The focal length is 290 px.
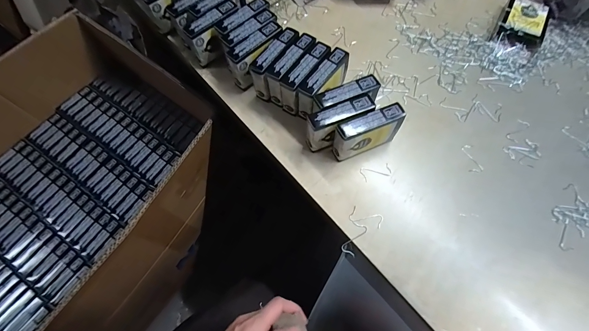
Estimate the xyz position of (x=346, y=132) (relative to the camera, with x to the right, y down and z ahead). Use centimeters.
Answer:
(5.2, -3.3, 29.2)

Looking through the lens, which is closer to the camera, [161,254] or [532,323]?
[532,323]

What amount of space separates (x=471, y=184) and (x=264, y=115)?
0.26 m

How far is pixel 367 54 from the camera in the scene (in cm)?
39.7

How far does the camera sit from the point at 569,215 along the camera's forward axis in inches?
12.42

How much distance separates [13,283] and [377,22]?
2.260ft

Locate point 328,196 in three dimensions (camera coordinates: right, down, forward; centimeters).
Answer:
(3.9, 3.5, 32.6)

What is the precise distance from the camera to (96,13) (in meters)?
0.74

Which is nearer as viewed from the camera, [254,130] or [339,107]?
[339,107]

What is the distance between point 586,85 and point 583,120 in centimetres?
5.6

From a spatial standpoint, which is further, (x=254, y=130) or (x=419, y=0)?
(x=419, y=0)

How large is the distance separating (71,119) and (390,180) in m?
0.59

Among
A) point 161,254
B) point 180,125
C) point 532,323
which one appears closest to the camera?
point 532,323

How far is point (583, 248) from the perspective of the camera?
0.30 m

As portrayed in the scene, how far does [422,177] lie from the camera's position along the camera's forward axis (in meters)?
0.33

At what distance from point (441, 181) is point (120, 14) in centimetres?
85.9

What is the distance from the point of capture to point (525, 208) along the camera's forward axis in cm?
32.0

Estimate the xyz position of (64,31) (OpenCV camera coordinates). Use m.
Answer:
(-0.387, -0.226, 0.492)

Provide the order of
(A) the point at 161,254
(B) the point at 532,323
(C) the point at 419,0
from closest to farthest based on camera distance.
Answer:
(B) the point at 532,323 → (C) the point at 419,0 → (A) the point at 161,254

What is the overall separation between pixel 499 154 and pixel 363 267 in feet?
0.69

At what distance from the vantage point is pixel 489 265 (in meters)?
0.30

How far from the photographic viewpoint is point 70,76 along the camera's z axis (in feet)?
1.94

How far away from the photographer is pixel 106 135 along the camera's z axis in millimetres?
539
